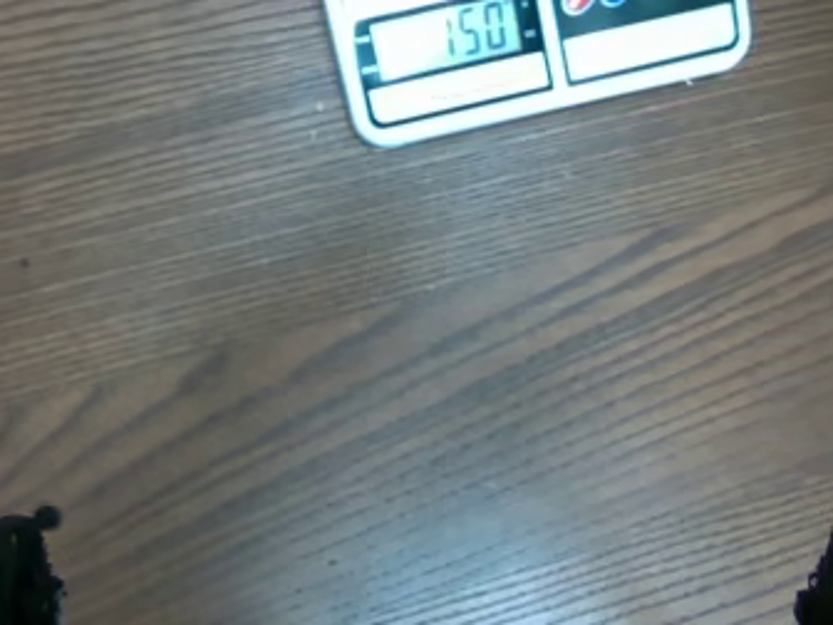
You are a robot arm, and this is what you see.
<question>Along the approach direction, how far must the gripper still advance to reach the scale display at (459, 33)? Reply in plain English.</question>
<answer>Ignoring sideways offset, the scale display at (459, 33) is ahead of the fingertips along the approach axis by 22.9 cm.</answer>
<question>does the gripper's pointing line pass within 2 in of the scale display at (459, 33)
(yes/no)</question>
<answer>yes</answer>
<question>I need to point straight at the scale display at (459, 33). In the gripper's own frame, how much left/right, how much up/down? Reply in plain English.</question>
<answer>The in-plane displacement from the gripper axis to the scale display at (459, 33) amounts to 0.4 cm right and 2.4 cm up.</answer>
